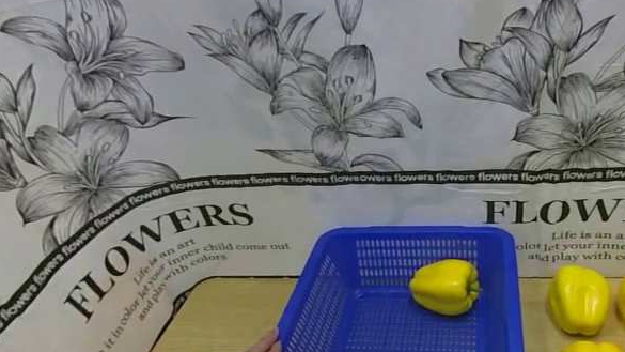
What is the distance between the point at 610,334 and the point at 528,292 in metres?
0.125

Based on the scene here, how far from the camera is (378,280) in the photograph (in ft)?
2.428

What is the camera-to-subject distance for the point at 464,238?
0.679m

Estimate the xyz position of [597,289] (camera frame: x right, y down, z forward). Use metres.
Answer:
(0.351, 0.155, 0.576)

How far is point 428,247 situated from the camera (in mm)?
708

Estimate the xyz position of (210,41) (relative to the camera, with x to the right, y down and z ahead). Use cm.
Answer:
(-10.7, -16.3, 62.0)

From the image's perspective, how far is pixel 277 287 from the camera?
826 millimetres

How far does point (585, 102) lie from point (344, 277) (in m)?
0.406

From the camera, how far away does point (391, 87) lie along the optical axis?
0.599 meters

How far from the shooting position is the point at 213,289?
2.711 feet

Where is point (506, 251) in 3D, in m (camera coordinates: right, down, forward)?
(0.240, 0.104, 0.605)

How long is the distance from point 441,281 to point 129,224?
414mm

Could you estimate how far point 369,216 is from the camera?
70.1cm

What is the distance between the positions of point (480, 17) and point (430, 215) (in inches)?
11.09

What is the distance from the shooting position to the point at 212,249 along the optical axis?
81.1cm

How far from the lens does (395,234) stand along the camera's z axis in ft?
2.330
